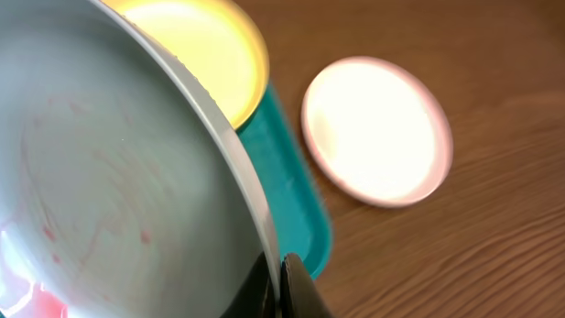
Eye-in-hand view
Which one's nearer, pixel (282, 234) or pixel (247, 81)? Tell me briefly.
Pixel (282, 234) is in front.
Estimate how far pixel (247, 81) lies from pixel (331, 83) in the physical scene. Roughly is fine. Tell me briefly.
Straight line: 10 cm.
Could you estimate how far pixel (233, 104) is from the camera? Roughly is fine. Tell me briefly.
That's 31 cm.
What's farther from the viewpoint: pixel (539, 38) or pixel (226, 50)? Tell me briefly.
Pixel (539, 38) is further away.
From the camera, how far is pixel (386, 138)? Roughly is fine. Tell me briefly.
I'd say 36 cm.
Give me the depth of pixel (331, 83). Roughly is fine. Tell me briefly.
Looks like 36 cm.
